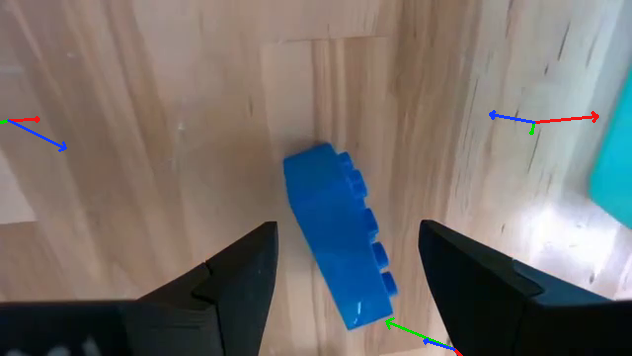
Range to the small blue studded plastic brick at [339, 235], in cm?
10.3 cm

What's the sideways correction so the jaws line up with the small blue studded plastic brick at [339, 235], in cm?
Left by 0.5 cm

